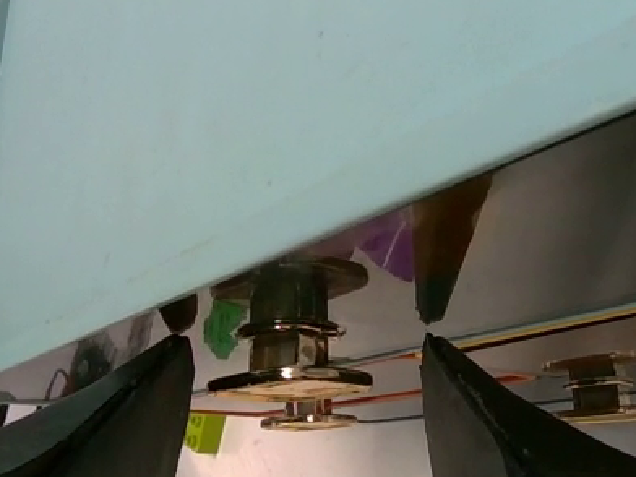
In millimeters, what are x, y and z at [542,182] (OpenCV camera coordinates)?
(25, -6, 70)

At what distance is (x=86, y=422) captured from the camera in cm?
9.0

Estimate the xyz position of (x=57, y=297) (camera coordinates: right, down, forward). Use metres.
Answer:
(-0.067, 0.015, 0.164)

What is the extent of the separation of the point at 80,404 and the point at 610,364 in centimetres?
16.7

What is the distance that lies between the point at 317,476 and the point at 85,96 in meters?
0.30

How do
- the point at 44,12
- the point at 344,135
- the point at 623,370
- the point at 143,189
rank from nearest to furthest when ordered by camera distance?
the point at 344,135, the point at 143,189, the point at 623,370, the point at 44,12

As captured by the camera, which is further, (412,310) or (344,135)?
(412,310)

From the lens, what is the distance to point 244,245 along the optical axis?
9.6 centimetres

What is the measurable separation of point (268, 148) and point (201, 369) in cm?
8.5

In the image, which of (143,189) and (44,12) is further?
(44,12)

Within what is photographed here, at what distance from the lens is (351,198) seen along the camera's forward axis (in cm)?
8.0

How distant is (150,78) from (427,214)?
91 mm

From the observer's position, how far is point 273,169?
0.10 metres

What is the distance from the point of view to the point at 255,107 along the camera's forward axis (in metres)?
0.11

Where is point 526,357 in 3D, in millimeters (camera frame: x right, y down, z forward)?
(59, 34, 177)

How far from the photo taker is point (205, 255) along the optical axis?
10.4cm

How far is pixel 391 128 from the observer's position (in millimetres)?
80

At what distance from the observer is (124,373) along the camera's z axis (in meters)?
0.11

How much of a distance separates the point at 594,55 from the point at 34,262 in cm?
16.9

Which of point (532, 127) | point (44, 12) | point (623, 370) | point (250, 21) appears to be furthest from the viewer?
point (44, 12)

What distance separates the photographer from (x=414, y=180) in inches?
2.85

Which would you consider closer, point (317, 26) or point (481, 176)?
point (481, 176)

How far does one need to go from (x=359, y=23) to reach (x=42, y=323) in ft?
0.40
